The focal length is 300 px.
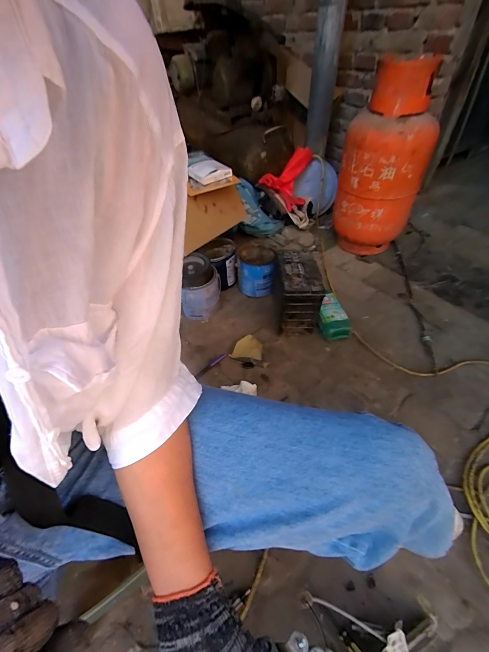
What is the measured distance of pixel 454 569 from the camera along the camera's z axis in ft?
1.96

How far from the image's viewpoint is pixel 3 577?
210 mm

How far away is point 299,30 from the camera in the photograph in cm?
156.6

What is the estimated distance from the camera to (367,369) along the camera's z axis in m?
0.95

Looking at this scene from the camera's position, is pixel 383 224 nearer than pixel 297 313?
No

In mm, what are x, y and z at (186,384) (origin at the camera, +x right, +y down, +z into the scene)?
(-67, 68, 349)

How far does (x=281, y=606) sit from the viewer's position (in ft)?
1.89

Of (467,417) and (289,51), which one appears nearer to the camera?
(467,417)

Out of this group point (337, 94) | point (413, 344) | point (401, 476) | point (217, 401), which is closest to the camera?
point (401, 476)

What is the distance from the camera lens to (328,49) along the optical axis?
4.169ft

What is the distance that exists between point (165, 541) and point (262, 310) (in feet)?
2.95

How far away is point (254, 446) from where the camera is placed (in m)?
0.32

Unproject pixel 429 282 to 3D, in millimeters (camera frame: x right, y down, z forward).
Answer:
(735, -171, 1190)

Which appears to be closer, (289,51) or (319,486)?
(319,486)

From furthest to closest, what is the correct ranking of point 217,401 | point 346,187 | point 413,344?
1. point 346,187
2. point 413,344
3. point 217,401

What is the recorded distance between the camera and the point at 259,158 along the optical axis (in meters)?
1.45

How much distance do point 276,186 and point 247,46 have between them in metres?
0.59

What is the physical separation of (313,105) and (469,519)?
165.0 cm

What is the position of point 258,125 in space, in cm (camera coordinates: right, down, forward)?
(6.5, -94.7, 141.7)

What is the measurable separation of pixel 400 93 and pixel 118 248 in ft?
4.07

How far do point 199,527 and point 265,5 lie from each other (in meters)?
2.41

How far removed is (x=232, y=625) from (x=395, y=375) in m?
0.82

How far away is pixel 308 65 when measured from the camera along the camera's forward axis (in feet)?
5.26
